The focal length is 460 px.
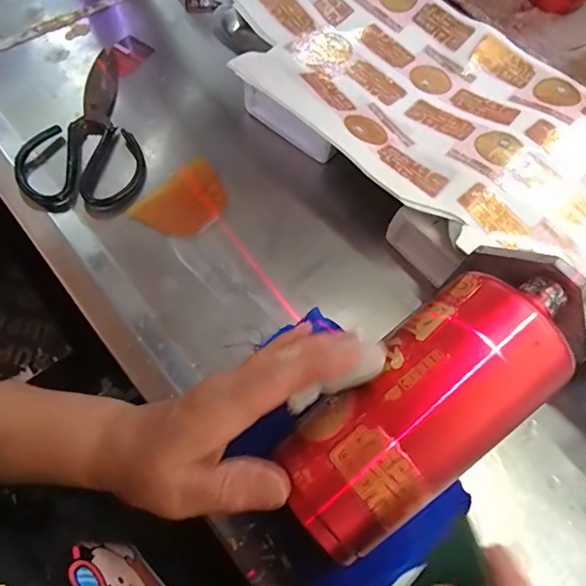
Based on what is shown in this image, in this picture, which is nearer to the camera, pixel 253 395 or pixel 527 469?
pixel 253 395

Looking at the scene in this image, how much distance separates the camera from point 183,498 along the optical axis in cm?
22.7

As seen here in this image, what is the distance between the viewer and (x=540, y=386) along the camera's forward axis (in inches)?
10.05

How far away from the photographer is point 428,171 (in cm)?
38.3

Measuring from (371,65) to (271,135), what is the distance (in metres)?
0.116

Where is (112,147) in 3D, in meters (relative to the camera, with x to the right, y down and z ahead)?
(-0.170, -0.137, 0.439)

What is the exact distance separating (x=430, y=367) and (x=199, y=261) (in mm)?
226

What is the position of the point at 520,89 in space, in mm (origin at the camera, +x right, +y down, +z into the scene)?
(212, -189, 432)

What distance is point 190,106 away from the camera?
2.292 feet

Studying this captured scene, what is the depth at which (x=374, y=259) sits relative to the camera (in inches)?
16.27

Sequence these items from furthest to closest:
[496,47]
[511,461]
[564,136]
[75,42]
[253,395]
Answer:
[75,42]
[496,47]
[564,136]
[511,461]
[253,395]

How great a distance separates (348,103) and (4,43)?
1.146ft

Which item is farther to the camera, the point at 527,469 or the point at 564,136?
the point at 564,136

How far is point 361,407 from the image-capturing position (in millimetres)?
248

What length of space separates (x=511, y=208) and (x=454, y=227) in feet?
0.170

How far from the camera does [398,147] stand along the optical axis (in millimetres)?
390

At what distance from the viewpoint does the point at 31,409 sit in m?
0.273

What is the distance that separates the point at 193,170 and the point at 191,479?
0.942 ft

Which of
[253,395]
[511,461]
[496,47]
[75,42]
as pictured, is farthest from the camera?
[75,42]

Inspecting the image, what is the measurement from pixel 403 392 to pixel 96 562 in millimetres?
198

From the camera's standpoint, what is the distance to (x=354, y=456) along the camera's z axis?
0.237 metres

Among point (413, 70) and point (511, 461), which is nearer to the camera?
point (511, 461)

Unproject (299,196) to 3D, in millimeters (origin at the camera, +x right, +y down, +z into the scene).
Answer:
(7, -92, 441)
